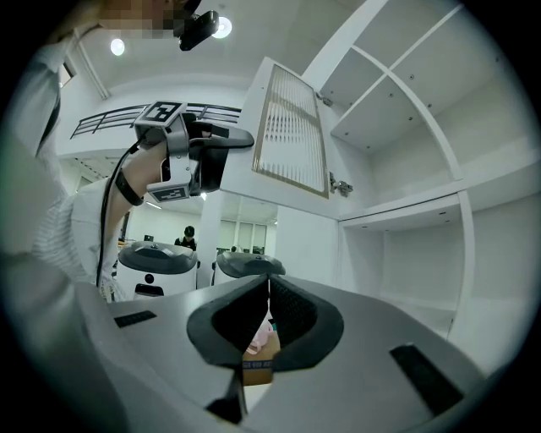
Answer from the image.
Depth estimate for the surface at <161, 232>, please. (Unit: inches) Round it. 172in
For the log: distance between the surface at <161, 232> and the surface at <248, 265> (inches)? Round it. 227in
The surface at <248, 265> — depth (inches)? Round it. 31in
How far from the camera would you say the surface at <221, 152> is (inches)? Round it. 8in
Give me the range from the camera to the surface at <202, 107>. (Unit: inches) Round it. 74in
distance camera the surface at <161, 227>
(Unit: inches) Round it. 174in
